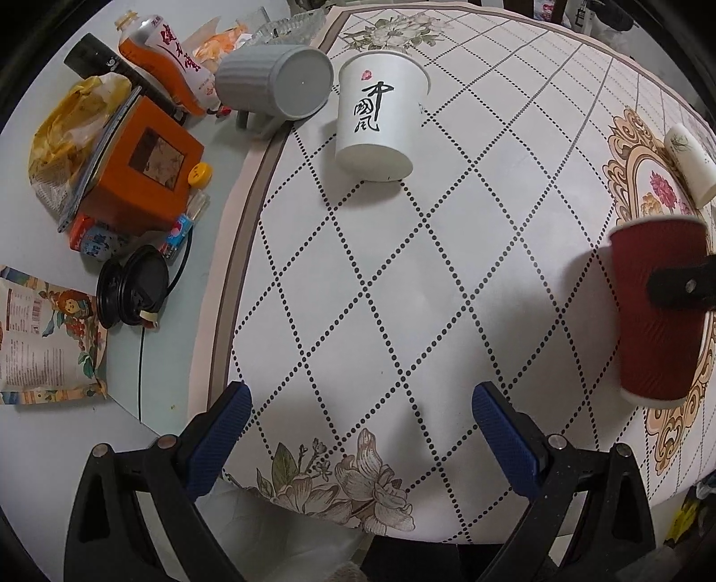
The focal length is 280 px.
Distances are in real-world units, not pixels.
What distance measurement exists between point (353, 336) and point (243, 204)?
149 millimetres

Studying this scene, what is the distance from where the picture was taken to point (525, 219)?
15.8 cm

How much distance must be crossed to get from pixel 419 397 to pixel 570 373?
4.07 inches

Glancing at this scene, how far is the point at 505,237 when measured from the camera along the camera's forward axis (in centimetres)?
16.0

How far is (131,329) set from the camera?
0.776 ft

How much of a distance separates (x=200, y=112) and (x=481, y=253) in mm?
394

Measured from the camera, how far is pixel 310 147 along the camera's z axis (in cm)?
20.7

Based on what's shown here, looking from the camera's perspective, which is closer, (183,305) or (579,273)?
(579,273)

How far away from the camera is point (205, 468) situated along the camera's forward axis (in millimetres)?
66

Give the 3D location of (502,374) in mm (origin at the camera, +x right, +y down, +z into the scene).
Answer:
(87, 43, 148)

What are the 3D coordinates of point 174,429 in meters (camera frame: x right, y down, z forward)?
(-0.181, 0.123, 0.202)

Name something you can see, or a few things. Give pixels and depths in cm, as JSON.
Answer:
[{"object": "black lid", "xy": [130, 287], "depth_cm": 22.8}, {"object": "orange box", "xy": [143, 166], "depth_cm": 17.4}, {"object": "grey ribbed cup", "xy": [278, 83], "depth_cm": 15.9}]

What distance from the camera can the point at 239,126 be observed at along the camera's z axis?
22.6 centimetres

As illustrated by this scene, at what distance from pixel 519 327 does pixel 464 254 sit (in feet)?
0.192

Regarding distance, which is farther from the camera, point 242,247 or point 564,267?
point 242,247

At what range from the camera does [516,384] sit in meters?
0.145

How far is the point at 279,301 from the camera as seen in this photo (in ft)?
0.620

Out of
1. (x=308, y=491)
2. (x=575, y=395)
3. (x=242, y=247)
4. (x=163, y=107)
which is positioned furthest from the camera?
(x=163, y=107)
